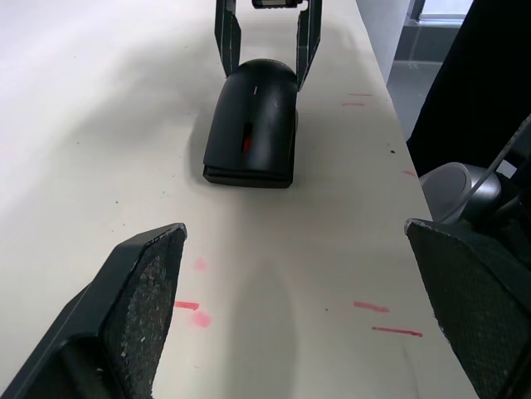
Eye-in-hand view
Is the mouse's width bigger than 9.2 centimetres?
no
